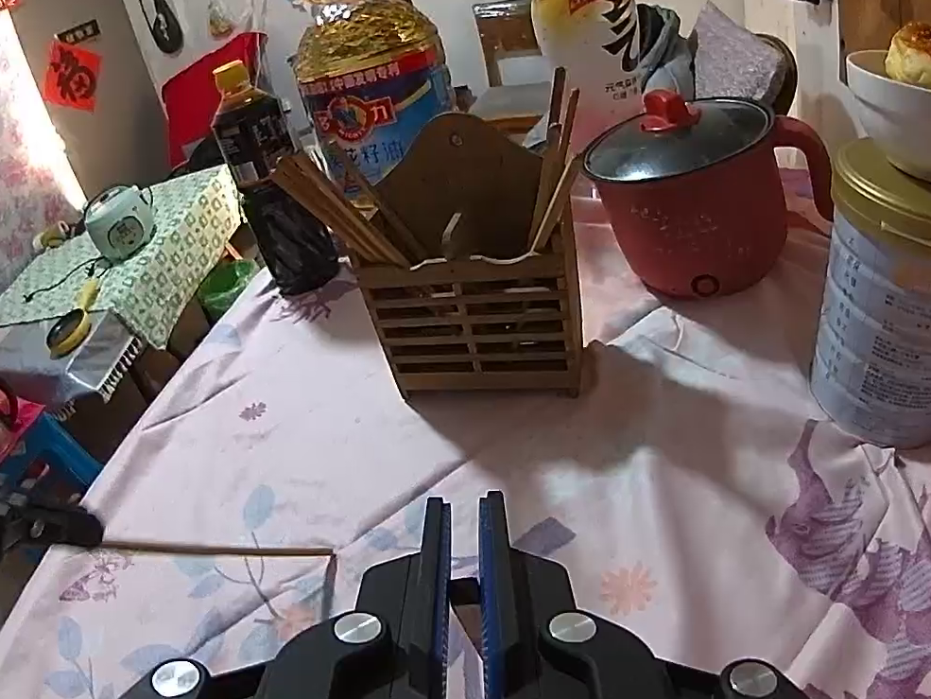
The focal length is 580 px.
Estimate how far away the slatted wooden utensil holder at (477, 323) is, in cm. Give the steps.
Actual size ≈ 14.7 cm
Edge pixels: (382, 346), (580, 301)
Apparent size = √((580 - 382)² + (346 - 301)²) = 203 px
Distance from the camera = focal length · actual size / apparent size = 580 · 14.7 / 203 = 42.0 cm
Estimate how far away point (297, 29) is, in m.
2.414
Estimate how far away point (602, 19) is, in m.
0.460
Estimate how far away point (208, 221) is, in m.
1.800
